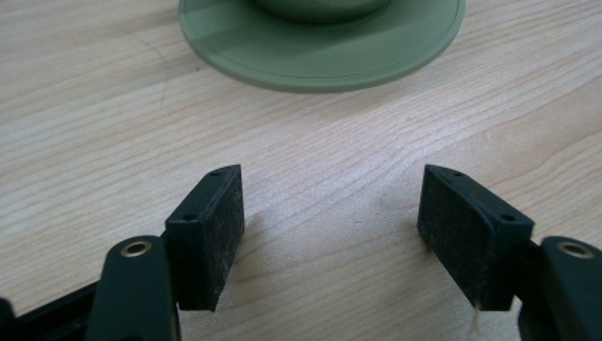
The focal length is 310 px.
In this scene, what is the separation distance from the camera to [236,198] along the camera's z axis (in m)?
0.088

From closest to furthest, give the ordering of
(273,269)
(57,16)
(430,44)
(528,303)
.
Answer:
(528,303) → (273,269) → (430,44) → (57,16)

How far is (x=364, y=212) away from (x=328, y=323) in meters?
0.039

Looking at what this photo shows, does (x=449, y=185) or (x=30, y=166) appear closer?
(x=449, y=185)

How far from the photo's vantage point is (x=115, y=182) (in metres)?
0.122

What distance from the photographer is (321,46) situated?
0.496 feet

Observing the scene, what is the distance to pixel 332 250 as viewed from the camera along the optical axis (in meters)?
0.105

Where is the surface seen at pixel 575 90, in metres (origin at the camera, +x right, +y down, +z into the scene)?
(0.122, -0.036, 0.136)

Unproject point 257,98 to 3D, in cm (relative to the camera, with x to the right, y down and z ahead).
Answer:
(-2.0, -3.3, 14.1)

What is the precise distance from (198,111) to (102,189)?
0.050 m

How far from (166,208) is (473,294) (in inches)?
4.02

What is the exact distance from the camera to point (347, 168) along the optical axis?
12.1cm

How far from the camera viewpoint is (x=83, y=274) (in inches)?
4.12

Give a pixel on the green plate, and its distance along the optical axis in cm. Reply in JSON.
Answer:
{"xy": [320, 60], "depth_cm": 14.7}

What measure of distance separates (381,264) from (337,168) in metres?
0.039

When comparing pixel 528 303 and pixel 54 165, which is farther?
pixel 54 165

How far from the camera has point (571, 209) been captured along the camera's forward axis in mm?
109

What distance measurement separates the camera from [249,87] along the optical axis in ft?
0.477
